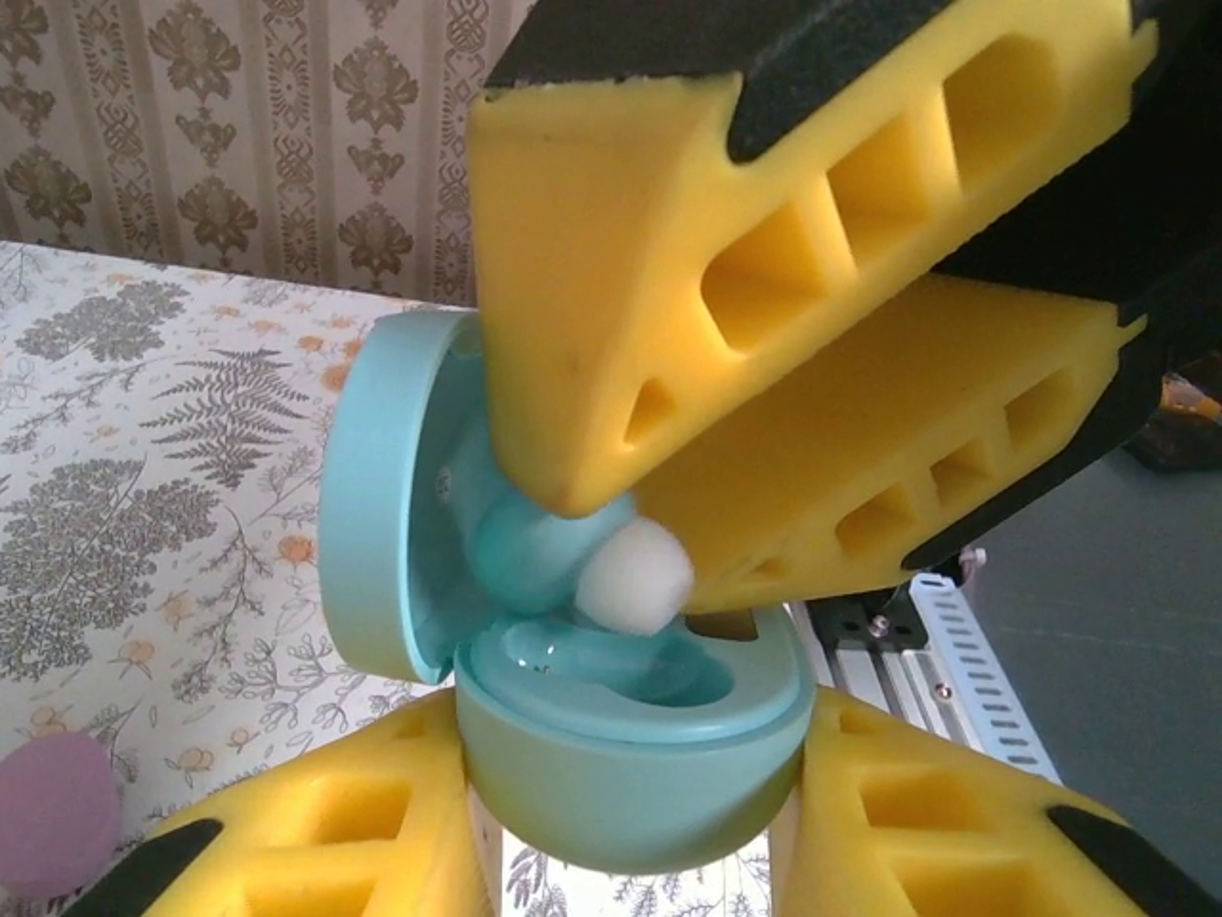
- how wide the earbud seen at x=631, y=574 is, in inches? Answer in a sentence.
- A gripper closing on the earbud seen at x=631, y=574 needs an opening of about 0.4 in.
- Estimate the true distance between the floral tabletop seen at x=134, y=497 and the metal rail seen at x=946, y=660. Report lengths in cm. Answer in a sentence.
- A straight line from the floral tabletop seen at x=134, y=497 to the metal rail seen at x=946, y=660 would be 49.7 cm long.
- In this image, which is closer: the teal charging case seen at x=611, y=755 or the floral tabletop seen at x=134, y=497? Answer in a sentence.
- Comparing how far the teal charging case seen at x=611, y=755 and the floral tabletop seen at x=134, y=497 are from the camera, the nearer is the teal charging case.
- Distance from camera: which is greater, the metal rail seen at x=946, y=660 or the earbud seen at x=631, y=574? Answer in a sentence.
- Comparing how far the metal rail seen at x=946, y=660 and the earbud seen at x=631, y=574 are from the camera, the farther is the metal rail.
